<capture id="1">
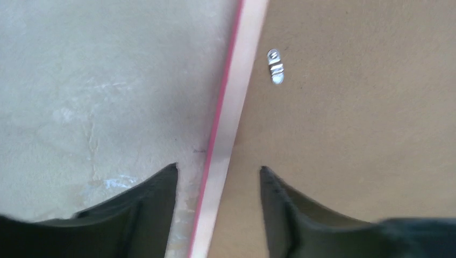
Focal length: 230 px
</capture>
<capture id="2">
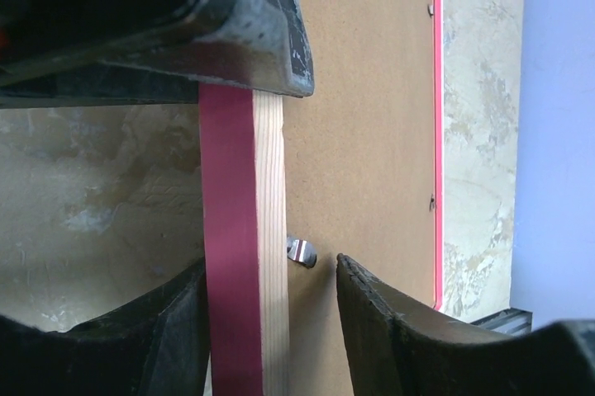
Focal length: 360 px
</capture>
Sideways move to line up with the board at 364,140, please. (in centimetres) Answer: right by 4.5 cm
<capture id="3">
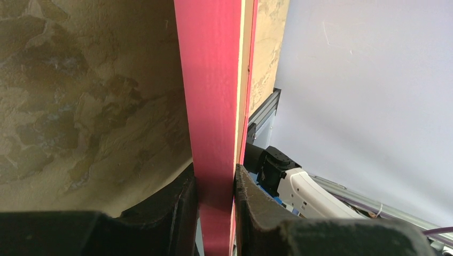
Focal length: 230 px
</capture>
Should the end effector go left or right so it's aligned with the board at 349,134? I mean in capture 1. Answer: right
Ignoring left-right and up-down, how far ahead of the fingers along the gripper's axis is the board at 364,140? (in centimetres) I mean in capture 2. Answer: roughly 7.2 cm
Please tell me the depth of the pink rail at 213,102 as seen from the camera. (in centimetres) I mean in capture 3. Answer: roughly 9.2 cm
